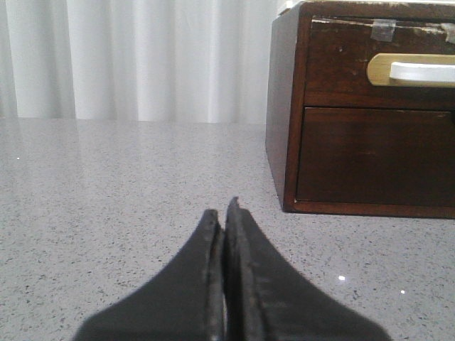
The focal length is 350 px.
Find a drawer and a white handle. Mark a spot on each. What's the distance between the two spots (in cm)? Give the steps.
Drawer: pixel (367, 156), depth ≈ 35.0 cm
White handle: pixel (402, 71), depth ≈ 30.5 cm
Gap across the image ≈ 7.5 cm
Depth gap = 35.0 - 30.5 = 4.5 cm
Distance = √(gap across the image² + depth gap²) = √(7.5² + 4.5²) = 8.7 cm
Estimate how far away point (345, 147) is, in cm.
34.8
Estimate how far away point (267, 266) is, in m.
0.076
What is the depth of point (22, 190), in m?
0.419
